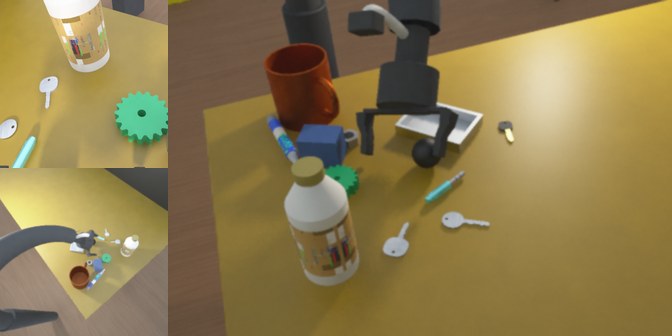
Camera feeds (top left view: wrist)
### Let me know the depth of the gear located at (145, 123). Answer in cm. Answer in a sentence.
Looking through the camera, the gear located at (145, 123) is about 16.3 cm away.

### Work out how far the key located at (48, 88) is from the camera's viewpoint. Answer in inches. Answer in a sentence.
The camera sees the key located at (48, 88) at a depth of 9.4 in.

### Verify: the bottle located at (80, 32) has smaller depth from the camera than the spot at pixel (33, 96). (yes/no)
Yes.

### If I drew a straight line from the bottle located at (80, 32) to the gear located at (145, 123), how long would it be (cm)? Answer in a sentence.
The segment joining the bottle located at (80, 32) and the gear located at (145, 123) has a length of 11.8 cm.

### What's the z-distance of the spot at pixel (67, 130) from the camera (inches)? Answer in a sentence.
The spot at pixel (67, 130) has a depth from the camera of 7.7 in.

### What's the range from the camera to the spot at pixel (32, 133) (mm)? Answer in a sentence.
The spot at pixel (32, 133) is at a depth of 205 mm.

